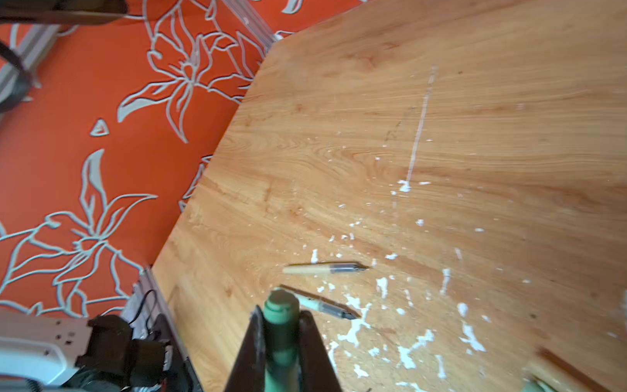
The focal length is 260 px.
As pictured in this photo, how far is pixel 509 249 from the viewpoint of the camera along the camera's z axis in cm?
24.1

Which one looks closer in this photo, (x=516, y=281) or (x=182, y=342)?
(x=516, y=281)

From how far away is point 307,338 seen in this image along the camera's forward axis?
0.265 ft

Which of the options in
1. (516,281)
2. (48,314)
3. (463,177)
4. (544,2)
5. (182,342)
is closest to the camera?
(516,281)

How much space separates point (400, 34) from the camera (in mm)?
430

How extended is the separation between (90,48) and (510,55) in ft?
2.503

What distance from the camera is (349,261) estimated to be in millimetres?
322

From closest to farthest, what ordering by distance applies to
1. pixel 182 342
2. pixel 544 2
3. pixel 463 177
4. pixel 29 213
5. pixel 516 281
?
pixel 516 281 → pixel 463 177 → pixel 544 2 → pixel 182 342 → pixel 29 213

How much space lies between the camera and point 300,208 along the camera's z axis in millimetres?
408

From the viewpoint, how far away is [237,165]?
0.593m

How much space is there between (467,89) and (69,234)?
808 mm

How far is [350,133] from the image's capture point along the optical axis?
0.407 meters

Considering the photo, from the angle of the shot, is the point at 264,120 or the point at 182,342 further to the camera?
the point at 264,120

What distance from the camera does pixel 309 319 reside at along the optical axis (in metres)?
0.090

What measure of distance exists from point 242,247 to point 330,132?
242 millimetres

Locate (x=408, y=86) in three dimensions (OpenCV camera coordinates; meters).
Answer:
(0.130, -0.146, 0.376)

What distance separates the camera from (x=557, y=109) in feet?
0.851

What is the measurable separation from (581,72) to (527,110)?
4.7cm

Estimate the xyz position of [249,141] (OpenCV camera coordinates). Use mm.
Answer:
(-159, -124, 607)

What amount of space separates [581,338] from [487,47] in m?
0.284

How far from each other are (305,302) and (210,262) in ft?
0.850

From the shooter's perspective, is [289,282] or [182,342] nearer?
[289,282]

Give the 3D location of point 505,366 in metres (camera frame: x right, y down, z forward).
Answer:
(0.136, 0.114, 0.215)
